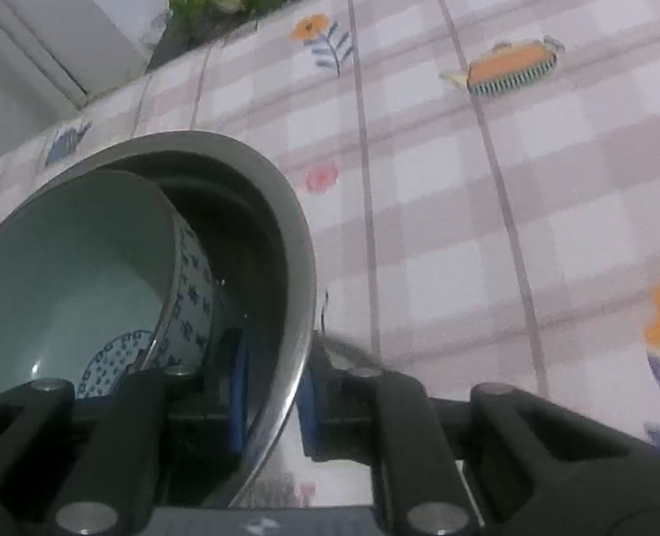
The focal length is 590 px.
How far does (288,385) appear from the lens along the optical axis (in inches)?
4.74

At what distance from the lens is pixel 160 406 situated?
86 mm

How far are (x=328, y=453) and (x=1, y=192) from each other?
24.77 inches

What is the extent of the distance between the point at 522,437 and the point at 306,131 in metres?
0.344

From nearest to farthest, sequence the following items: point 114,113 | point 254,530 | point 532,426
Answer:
1. point 254,530
2. point 532,426
3. point 114,113

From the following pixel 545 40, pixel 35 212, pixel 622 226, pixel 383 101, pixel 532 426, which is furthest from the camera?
pixel 383 101

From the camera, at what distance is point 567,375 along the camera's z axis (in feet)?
0.761

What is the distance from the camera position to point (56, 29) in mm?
1642

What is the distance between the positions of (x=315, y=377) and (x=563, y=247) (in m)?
0.193

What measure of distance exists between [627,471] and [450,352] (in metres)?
0.201

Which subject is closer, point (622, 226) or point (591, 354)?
point (591, 354)

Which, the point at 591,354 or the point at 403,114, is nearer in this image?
the point at 591,354

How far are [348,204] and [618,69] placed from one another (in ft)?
0.584

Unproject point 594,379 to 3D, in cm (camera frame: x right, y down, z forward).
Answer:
(10.9, 4.7, 22.5)

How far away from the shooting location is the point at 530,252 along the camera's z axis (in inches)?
10.69

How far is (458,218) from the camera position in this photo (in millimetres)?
303

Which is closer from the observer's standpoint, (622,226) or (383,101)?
(622,226)

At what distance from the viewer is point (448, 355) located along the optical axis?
0.264 meters

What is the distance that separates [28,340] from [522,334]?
0.654 feet

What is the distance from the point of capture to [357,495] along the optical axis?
0.237m

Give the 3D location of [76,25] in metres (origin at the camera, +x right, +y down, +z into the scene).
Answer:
(-0.791, -0.755, 1.644)

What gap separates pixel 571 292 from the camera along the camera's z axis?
0.251 meters

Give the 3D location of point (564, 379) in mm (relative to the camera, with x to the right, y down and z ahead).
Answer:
(98, 48, 232)
